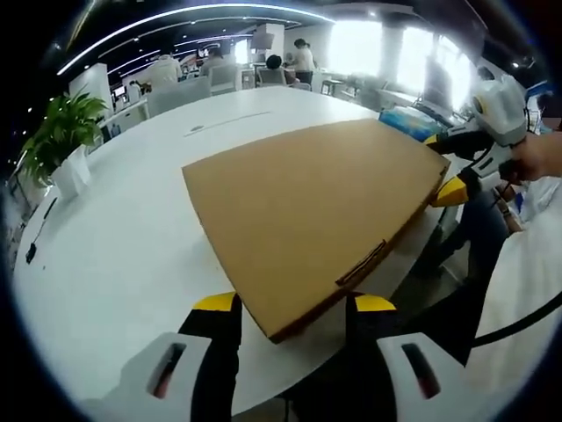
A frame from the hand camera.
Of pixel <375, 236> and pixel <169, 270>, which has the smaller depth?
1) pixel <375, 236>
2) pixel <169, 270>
1
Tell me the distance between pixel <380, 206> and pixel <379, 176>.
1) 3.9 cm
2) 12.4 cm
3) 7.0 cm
1
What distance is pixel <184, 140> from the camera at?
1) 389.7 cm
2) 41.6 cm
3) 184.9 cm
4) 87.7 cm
2
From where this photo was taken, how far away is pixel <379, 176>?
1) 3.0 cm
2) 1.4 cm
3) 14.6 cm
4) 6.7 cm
3
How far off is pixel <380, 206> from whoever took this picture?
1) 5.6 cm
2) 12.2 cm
2
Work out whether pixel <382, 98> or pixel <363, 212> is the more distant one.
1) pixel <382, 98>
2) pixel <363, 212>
1
